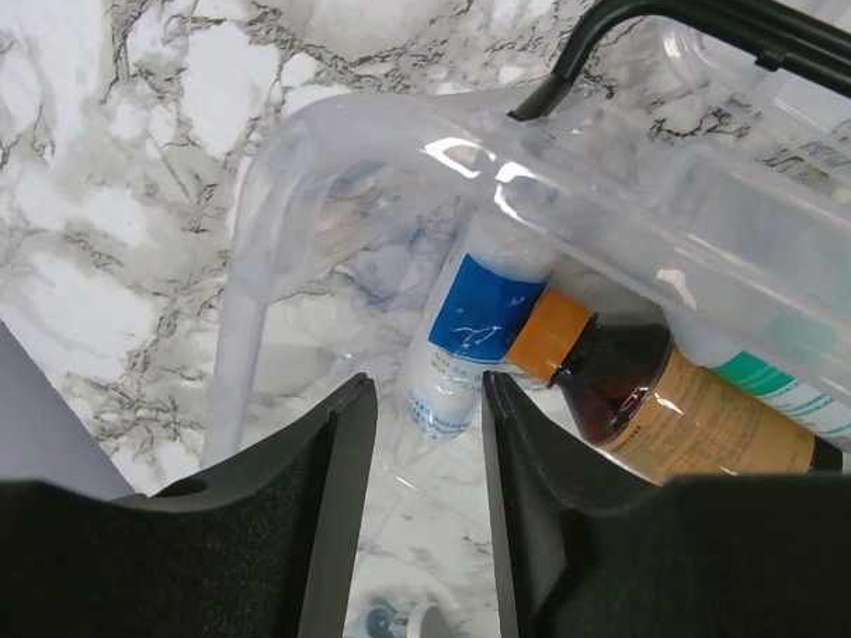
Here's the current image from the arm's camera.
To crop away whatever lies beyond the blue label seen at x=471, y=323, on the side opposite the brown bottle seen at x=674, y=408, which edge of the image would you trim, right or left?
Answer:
left
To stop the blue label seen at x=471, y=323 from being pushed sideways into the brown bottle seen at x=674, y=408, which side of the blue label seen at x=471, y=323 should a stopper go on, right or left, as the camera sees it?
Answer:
right
